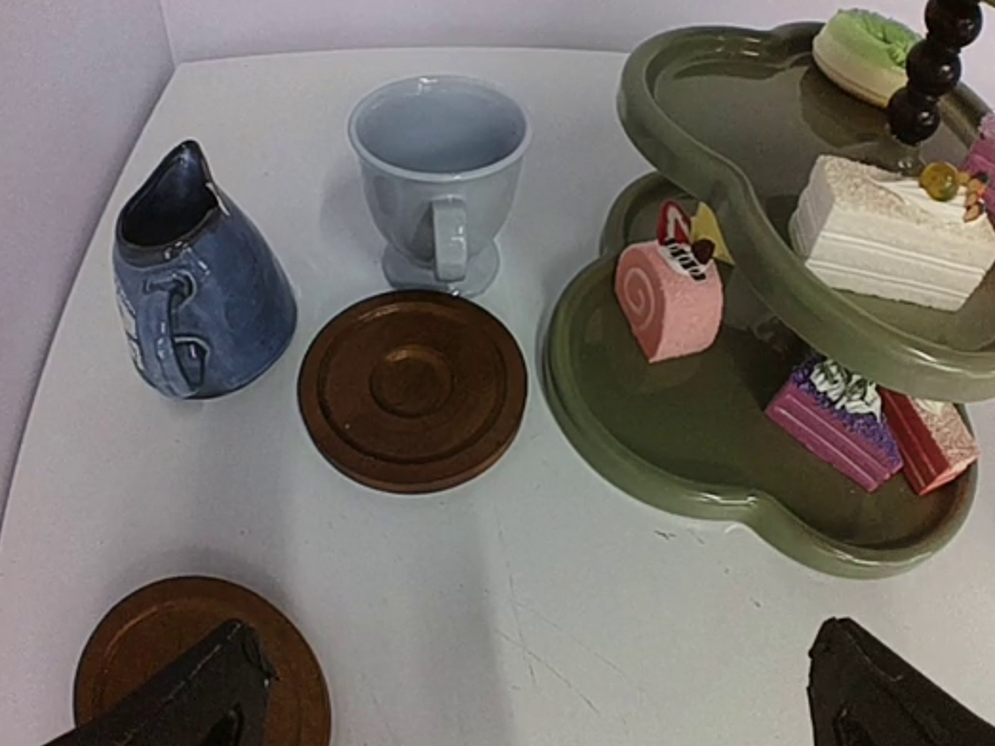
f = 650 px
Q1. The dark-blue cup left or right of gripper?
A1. left

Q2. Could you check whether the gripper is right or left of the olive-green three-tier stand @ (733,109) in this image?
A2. left

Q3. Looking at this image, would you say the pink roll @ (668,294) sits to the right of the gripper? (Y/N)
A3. Y

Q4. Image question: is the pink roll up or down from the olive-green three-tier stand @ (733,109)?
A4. down

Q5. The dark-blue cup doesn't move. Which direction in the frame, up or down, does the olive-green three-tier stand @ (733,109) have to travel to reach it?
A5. down

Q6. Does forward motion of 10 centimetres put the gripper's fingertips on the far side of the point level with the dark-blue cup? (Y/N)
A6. N

